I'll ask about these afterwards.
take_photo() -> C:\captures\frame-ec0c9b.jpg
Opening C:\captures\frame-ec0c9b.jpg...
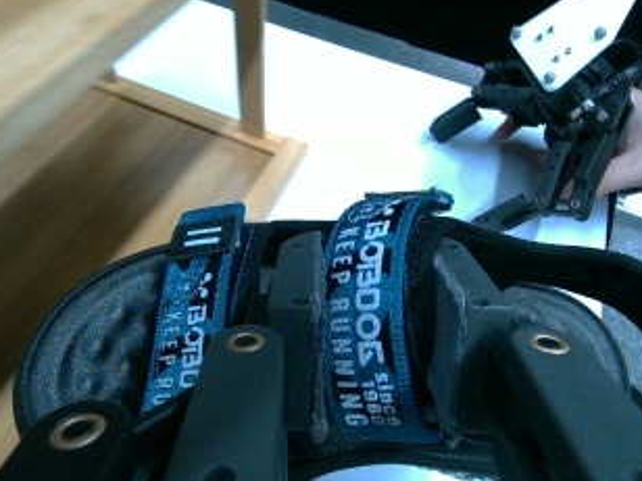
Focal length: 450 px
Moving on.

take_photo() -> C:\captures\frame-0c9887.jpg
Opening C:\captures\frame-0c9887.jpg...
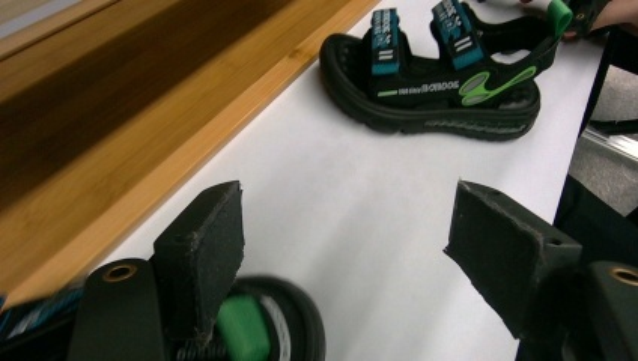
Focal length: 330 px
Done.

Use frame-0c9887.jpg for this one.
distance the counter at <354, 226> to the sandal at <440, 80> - 123 millimeters
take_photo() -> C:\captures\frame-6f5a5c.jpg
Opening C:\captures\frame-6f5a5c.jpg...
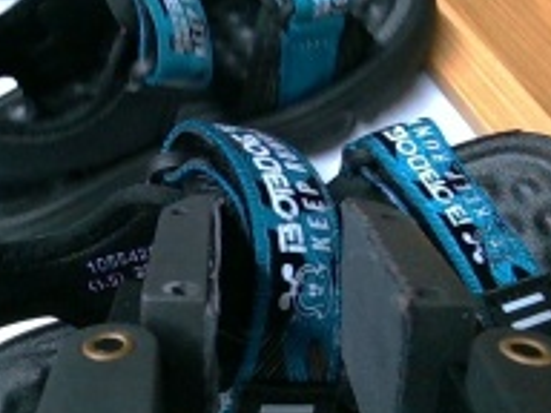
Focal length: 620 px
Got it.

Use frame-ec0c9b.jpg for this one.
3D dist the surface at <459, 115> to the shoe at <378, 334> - 318 millimeters
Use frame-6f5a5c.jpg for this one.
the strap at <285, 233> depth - 100 millimeters
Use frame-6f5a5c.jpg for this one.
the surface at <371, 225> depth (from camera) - 92 millimeters
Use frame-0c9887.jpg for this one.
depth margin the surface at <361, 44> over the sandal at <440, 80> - 46 millimeters
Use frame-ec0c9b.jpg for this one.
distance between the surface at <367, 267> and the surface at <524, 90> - 301 millimeters
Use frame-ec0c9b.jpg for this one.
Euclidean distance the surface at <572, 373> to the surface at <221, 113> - 350 millimeters
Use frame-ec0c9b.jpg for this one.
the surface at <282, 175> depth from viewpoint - 336 millimeters
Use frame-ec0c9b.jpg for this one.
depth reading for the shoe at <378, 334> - 85 millimeters
